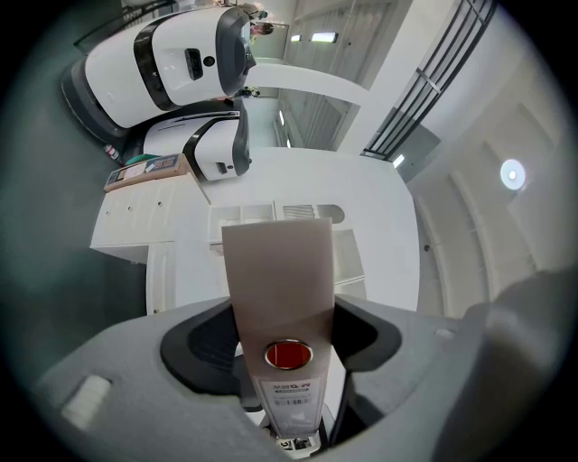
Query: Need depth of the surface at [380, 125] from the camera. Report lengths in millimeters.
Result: 1667
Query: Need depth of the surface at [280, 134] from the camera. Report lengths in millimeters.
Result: 2880
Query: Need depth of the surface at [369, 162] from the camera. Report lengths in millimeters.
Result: 2111
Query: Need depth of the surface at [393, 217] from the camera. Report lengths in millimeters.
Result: 1671
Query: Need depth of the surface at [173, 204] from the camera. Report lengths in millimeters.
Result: 574
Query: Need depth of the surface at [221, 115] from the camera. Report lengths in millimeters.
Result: 836
